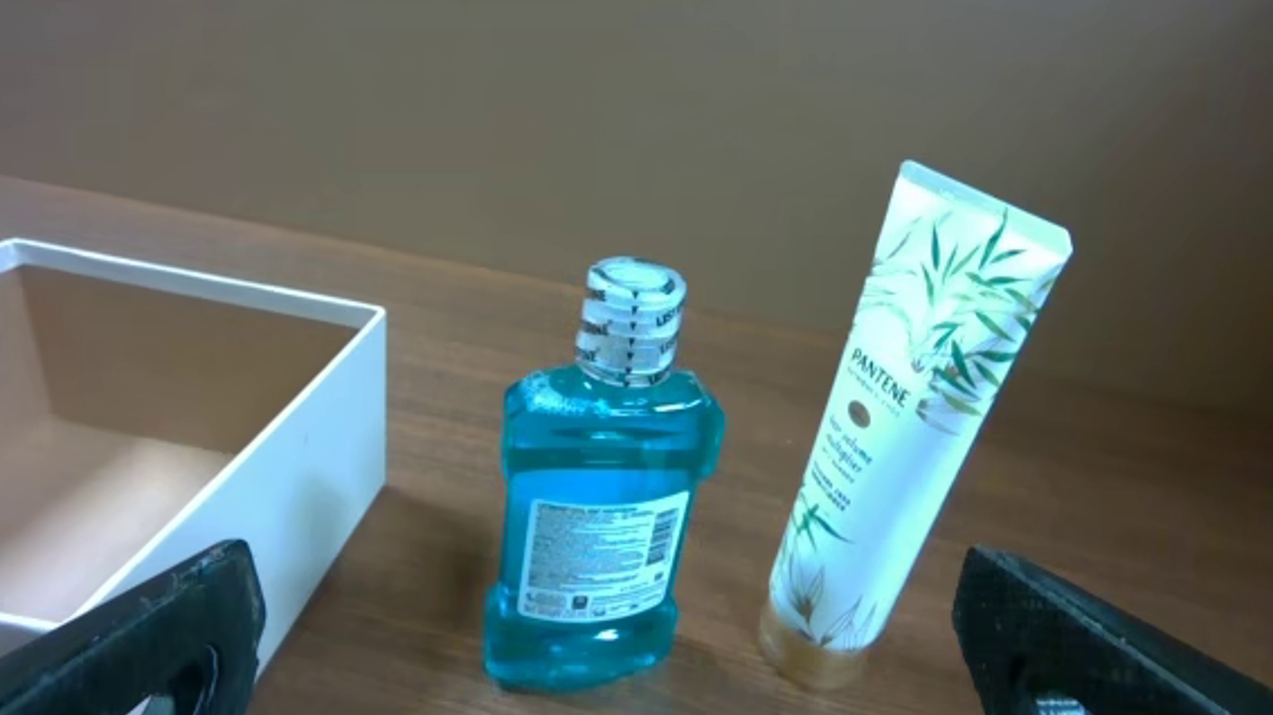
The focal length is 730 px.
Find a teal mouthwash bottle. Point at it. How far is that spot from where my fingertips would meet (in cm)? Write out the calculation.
Where the fingertips would meet: at (625, 580), depth ≈ 9.5 cm
Teal mouthwash bottle: at (612, 417), depth ≈ 23.2 cm
Ahead = object depth - fingertip depth = 23.2 - 9.5 = 13.7 cm
Right of the fingertips ≈ -0.4 cm
Down from the fingertips ≈ -0.2 cm
Straight-line distance = sqrt(ahead^2 + right^2 + down^2) = sqrt(13.7^2 + (-0.4)^2 + (-0.2)^2) = 13.7 cm
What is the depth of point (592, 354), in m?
0.228
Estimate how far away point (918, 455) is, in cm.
24.4
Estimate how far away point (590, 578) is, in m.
0.259
